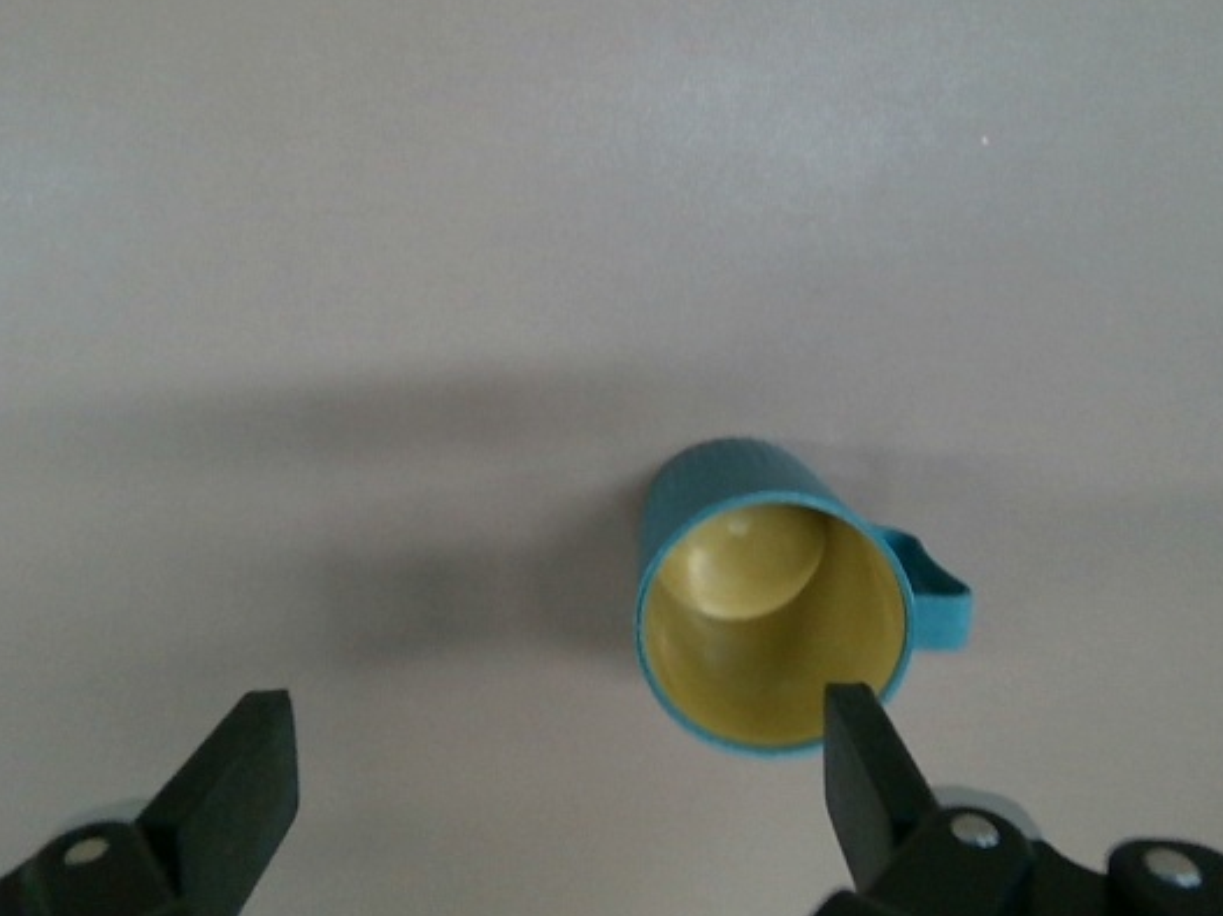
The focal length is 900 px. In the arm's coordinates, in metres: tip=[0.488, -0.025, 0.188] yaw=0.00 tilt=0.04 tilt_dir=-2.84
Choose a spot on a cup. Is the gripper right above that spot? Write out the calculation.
Cup: at (777, 594)
Spot straight below the gripper: (603, 467)
Error right in the image ≈ 0.068 m
Error up in the image ≈ -0.051 m
Image right, in the arm's axes = (cos(yaw), sin(yaw)) = (cos(0.00), sin(0.00)) = (1.000, 0.000)
Image up, in the arm's axes = (-sin(yaw), cos(yaw)) = (0.000, 1.000)
Move = error right × image right + error up × image up = 0.068 × (1.000, 0.000) + (-0.051) × (0.000, 1.000) = (0.068, -0.051) m
New position = tip + move = (0.488, -0.025) + (0.068, -0.051) = (0.556, -0.076) m
Length of the move = √(0.068² + (-0.051)²) = 0.085 m
Lined up (within 0.02 m)? 0.085 ≥ 0.02, so no
